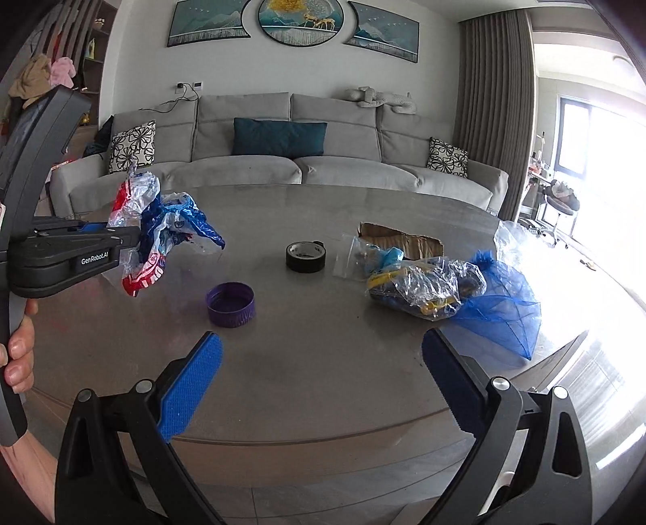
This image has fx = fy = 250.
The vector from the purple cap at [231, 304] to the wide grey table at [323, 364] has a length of 10.4 cm.
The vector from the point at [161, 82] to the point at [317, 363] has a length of 247.9 cm.
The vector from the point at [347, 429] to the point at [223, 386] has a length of 8.8 cm.
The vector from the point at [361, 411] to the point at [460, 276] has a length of 17.0 cm.
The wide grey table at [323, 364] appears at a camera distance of 17.7 cm.
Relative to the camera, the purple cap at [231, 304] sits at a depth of 22.1 cm.
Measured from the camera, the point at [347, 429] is 13.1 cm away.
